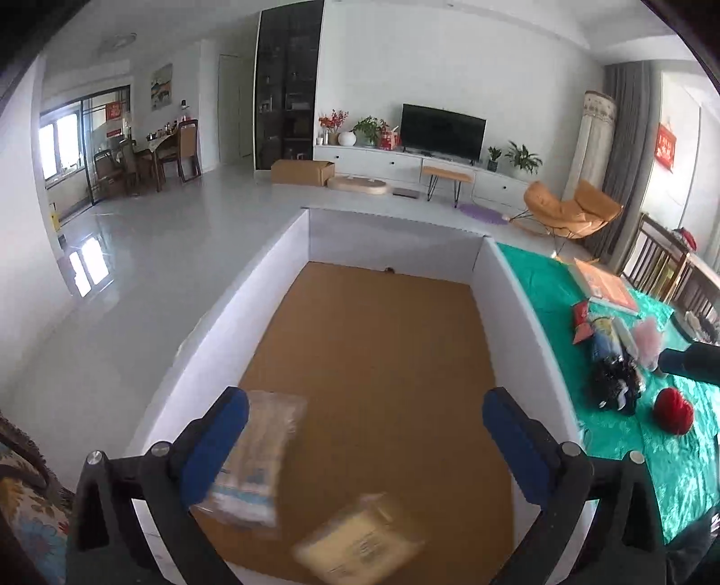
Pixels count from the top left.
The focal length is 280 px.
Which is at less depth: the surface at x=543, y=203 or the surface at x=527, y=147? -> surface at x=543, y=203
How far does the surface at x=350, y=501 sit from the surface at x=410, y=528? Measure in m. Number only. -> 0.056
Of the surface at x=350, y=501 and the surface at x=425, y=404, which is a longer way from the camera? -> surface at x=425, y=404
Say the depth of the surface at x=410, y=528. Measure in m. Number only. -> 0.171
am i right that the surface at x=474, y=172 is further from camera than the surface at x=507, y=436
Answer yes or no. -> Yes.
What is the true 3D distance from the surface at x=543, y=203 to the surface at x=474, y=172? Measure in m. Number only. -> 0.869
From the surface at x=527, y=147, how far is the surface at x=507, y=436? Measure in m. Number only. -> 3.259
